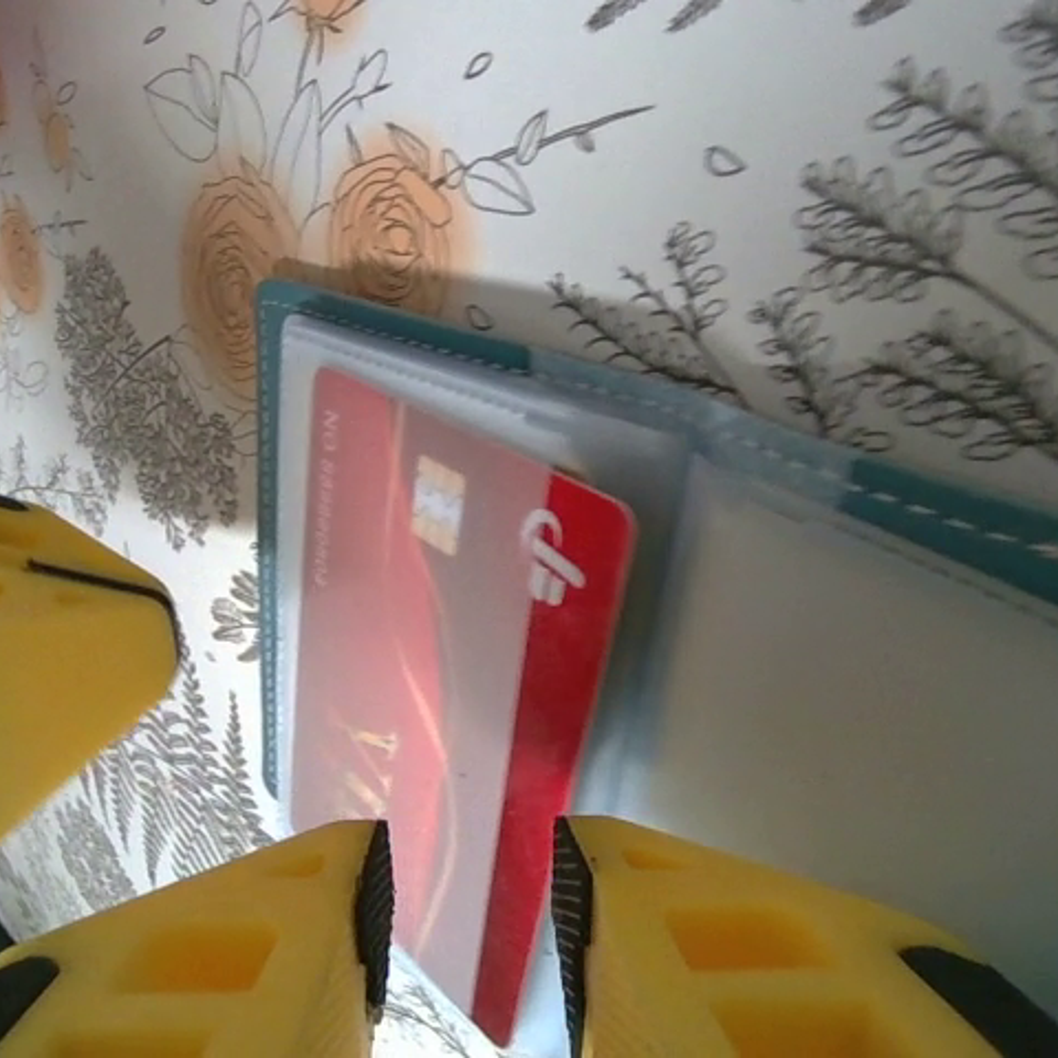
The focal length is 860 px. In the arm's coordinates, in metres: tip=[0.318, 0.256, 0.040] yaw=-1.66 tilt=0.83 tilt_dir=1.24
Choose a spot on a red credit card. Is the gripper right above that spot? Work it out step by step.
Red credit card: pixel (463, 567)
Going straight down, the gripper lands at: (556, 804)
Gap right in the image ~ -0.014 m
Gap up in the image ~ 0.027 m
Image right, in the arm's axes = (cos(yaw), sin(yaw)) = (cos(-1.66), sin(-1.66)) = (-0.089, -0.996)
Image up, in the arm's axes = (-sin(yaw), cos(yaw)) = (0.996, -0.089)
Move = gap right * image right + gap up * image up = -0.014 * (-0.089, -0.996) + 0.027 * (0.996, -0.089) = (0.028, 0.012) m
Target = tip + move = (0.318, 0.256) + (0.028, 0.012) = (0.346, 0.268) m
Length of the move = sqrt(0.028**2 + 0.012**2) = 0.030 m
Lined up (within 0.02 m)? 0.030 >= 0.02, so no
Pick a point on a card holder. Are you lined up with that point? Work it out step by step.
Card holder: pixel (884, 673)
Going straight down, the gripper lands at: (556, 804)
Gap right in the image ~ 0.031 m
Gap up in the image ~ 0.023 m
Image right, in the arm's axes = (cos(yaw), sin(yaw)) = (cos(-1.66), sin(-1.66)) = (-0.089, -0.996)
Image up, in the arm's axes = (-sin(yaw), cos(yaw)) = (0.996, -0.089)
Move = gap right * image right + gap up * image up = 0.031 * (-0.089, -0.996) + 0.023 * (0.996, -0.089) = (0.020, -0.033) m
Target = tip + move = (0.318, 0.256) + (0.020, -0.033) = (0.338, 0.223) m
Length of the move = sqrt(0.020**2 + (-0.033)**2) = 0.039 m
Lined up (within 0.02 m)? 0.039 >= 0.02, so no
